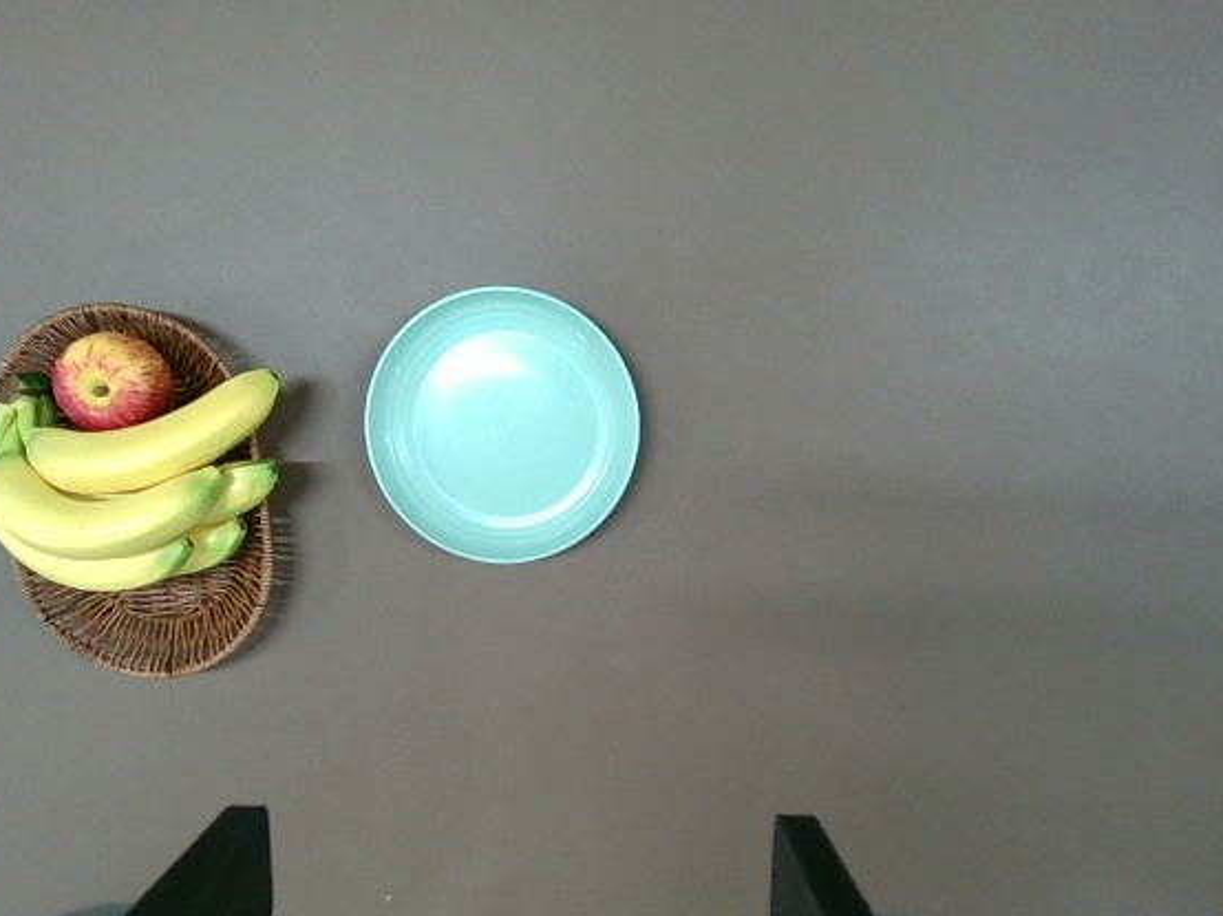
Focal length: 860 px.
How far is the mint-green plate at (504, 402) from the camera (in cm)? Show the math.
Physical span ≈ 19.8 cm
Opposite edges: (365, 424), (639, 424)
Apparent span = 639 - 365 = 274 px
Depth = focal length * physical span / apparent span = 860 * 19.8 / 274 = 62.1 cm
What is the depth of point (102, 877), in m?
0.729
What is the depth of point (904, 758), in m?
0.676
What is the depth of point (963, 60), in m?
0.579
